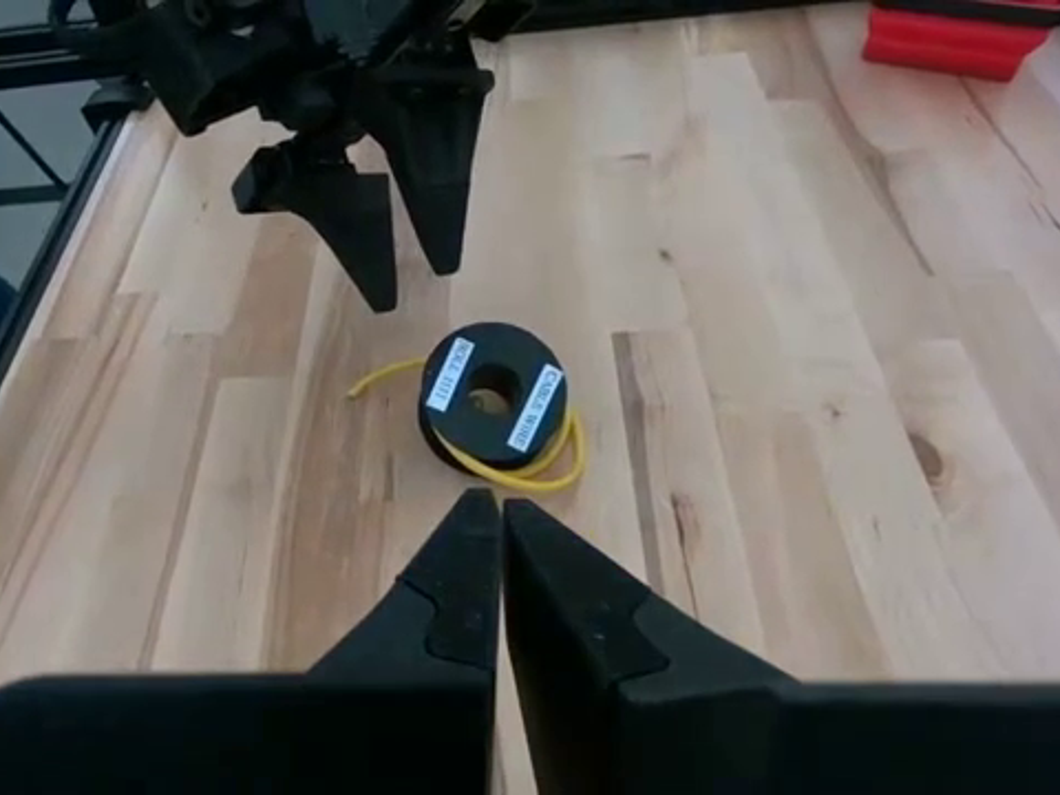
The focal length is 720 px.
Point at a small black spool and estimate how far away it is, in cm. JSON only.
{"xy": [491, 376], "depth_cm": 34.3}
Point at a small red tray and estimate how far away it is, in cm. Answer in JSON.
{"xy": [963, 36], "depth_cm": 46.9}
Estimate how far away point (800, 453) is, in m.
0.342
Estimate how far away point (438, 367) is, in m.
0.335
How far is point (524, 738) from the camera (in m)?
0.285
